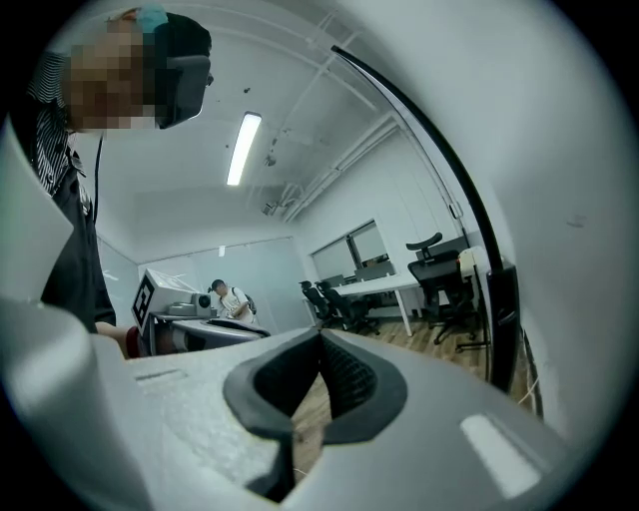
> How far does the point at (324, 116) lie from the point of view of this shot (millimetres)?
2057
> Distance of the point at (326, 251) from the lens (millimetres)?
3793
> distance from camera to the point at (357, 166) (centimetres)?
251.5
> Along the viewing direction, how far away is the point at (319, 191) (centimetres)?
303.4
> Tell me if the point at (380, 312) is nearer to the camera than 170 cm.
no
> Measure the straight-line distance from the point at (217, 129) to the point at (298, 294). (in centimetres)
377.7
